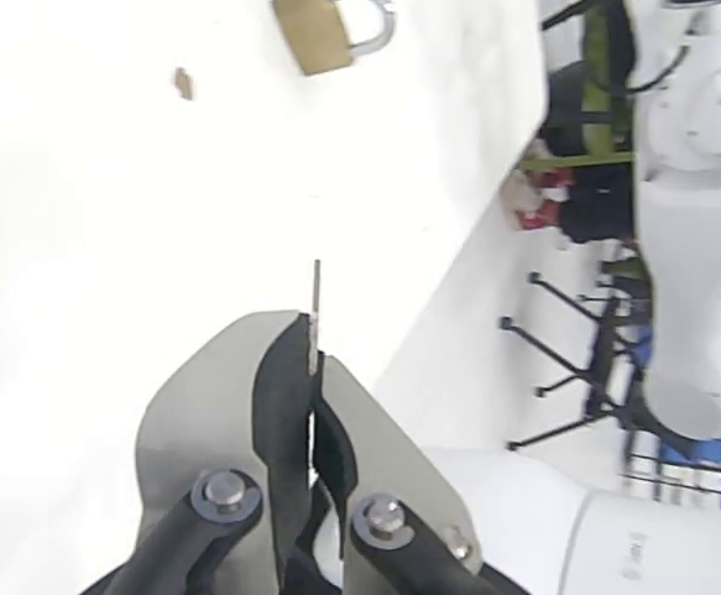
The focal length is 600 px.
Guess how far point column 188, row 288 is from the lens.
around 27.7 cm
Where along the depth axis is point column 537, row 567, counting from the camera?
around 39.5 cm
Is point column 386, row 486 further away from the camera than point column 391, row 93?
no
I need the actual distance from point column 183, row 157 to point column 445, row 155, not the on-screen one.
around 30.0 cm
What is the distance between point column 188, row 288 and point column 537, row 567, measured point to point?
around 30.2 cm
